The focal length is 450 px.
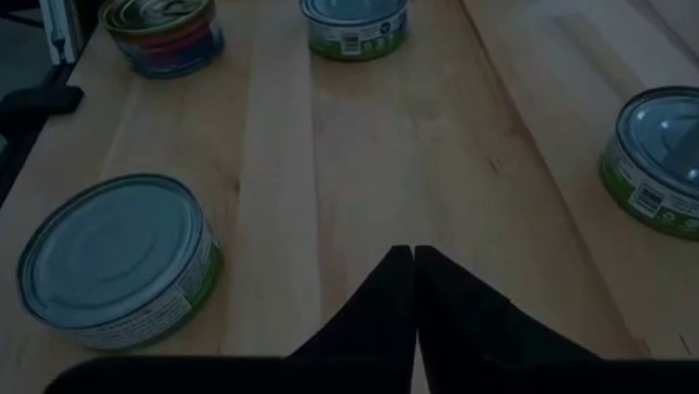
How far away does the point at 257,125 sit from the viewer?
1.023 feet

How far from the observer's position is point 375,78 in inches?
13.06

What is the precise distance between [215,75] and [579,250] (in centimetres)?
28.5

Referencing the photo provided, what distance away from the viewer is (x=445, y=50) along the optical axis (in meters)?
0.346

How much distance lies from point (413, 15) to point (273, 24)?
123mm

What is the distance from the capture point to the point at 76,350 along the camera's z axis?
22.1 centimetres

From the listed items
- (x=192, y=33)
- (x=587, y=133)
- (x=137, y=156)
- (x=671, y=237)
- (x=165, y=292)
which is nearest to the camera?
(x=165, y=292)

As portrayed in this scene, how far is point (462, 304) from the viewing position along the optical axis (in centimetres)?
7.2

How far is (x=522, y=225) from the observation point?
0.238 metres

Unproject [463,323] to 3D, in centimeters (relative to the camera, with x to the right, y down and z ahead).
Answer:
(1.7, 1.9, 6.6)

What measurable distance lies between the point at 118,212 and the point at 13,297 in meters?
0.076

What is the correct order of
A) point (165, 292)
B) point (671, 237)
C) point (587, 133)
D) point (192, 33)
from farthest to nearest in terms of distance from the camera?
point (192, 33)
point (587, 133)
point (671, 237)
point (165, 292)

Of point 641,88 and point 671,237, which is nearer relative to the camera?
point 671,237

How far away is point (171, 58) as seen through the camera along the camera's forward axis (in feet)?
1.127

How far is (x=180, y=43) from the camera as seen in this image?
340mm

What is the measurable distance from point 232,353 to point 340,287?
2.30 inches

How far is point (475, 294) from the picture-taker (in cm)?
7.6

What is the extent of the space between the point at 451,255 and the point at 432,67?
0.165 metres

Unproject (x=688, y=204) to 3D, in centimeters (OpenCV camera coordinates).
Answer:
(16.3, 0.4, 20.6)

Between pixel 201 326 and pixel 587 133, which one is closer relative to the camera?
pixel 201 326

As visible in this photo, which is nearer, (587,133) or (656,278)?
(656,278)

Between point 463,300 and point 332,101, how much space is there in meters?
0.261

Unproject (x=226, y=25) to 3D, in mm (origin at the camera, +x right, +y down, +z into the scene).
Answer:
(-110, -154, 403)
